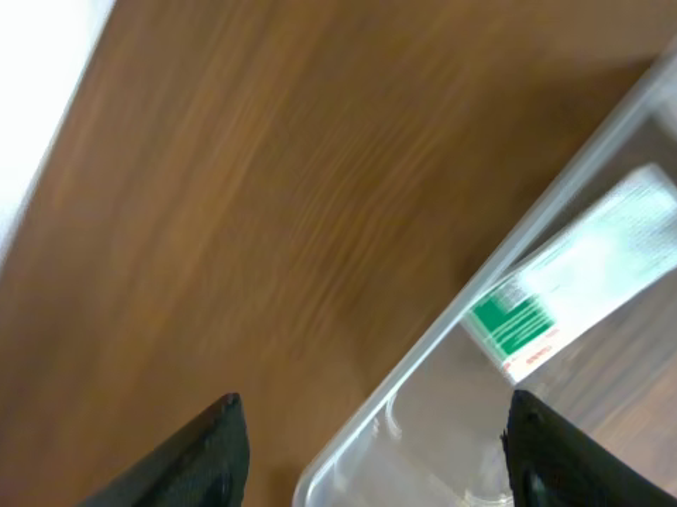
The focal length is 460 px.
the spot at column 490, row 289 camera distance: 0.242 m
estimated 3D distance, the spot at column 464, row 251 to the spot at column 626, row 61: 0.140 m
distance from the spot at column 208, row 254 to the spot at column 490, row 289: 0.197 m
the spot at column 526, row 449 to the spot at column 382, row 406 straight line: 0.232 m
depth to the spot at column 526, row 449: 0.079 m
